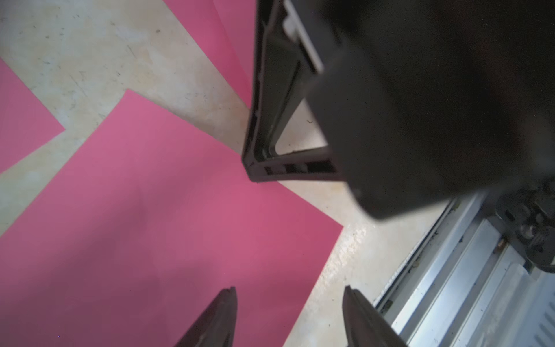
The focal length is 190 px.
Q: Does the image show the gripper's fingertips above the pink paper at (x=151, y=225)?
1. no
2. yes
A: 1
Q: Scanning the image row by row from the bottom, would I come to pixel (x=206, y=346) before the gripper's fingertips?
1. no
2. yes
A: 2
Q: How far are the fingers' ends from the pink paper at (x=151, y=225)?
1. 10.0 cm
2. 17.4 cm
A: 1
